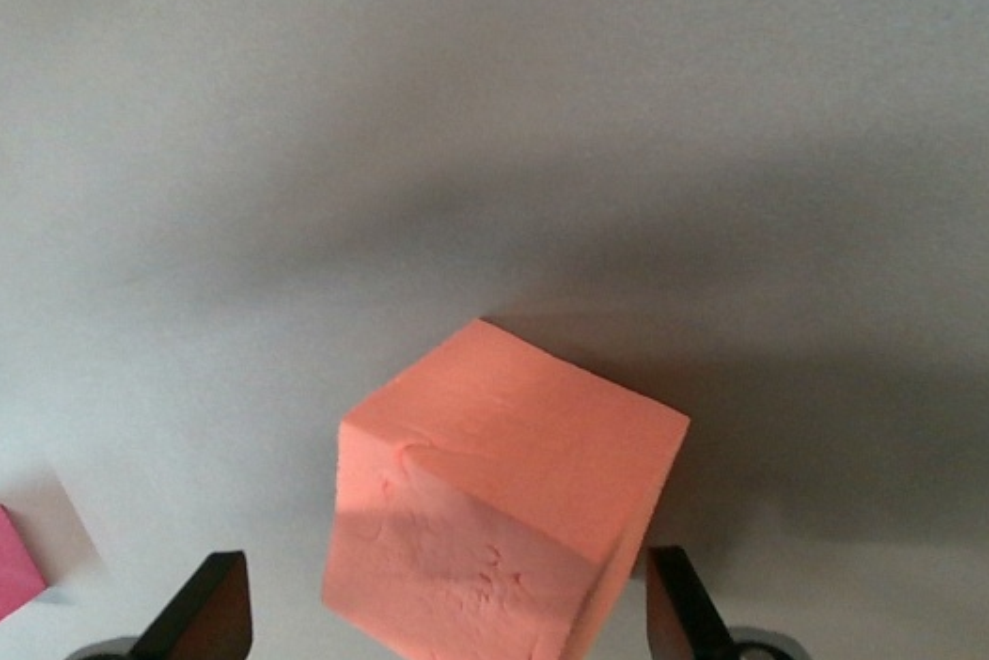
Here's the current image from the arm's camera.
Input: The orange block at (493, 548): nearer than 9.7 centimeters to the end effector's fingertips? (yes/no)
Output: yes
